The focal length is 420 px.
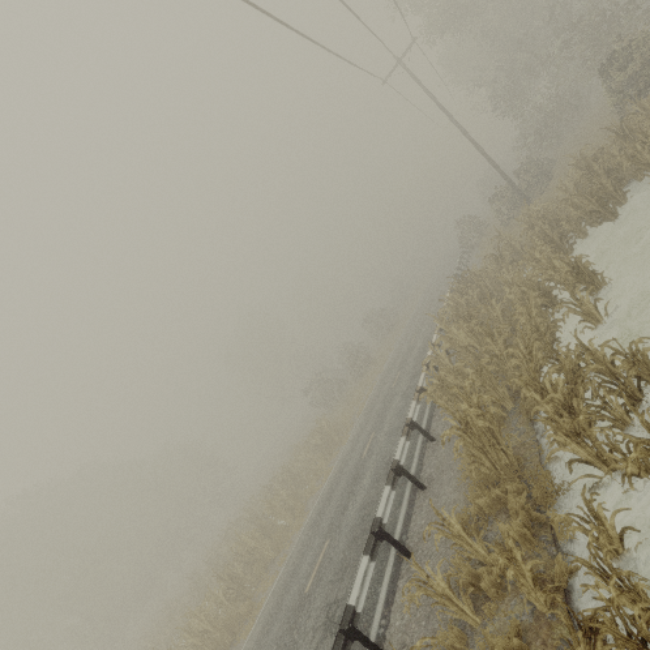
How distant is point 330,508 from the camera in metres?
14.6

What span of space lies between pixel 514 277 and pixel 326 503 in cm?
1051

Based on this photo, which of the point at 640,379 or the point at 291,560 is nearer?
the point at 640,379

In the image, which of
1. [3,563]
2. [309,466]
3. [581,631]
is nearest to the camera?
[581,631]

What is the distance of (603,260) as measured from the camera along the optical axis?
1249 cm

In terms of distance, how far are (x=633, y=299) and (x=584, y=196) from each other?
4728 mm

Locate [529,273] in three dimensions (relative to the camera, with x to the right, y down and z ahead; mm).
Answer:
(6138, -1500, 12473)

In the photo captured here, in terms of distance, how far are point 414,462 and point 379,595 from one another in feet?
13.3

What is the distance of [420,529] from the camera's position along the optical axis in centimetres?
859

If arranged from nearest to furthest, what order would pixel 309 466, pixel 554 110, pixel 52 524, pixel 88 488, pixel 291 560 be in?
pixel 291 560
pixel 309 466
pixel 554 110
pixel 52 524
pixel 88 488

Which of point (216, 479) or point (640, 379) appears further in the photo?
point (216, 479)

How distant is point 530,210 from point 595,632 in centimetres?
1538

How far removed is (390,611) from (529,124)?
33.1 metres

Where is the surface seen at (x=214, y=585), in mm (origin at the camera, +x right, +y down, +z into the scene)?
(-6623, 15759, 24482)

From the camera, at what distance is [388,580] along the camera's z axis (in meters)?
7.91

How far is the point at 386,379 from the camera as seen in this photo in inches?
962

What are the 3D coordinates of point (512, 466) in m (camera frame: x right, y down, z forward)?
(3.28, 2.50, 7.09)

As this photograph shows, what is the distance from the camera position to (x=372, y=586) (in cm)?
816

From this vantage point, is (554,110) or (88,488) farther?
(88,488)

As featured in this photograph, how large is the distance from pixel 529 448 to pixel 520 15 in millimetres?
33659

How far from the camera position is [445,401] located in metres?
10.6

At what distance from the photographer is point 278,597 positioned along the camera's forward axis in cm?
1250
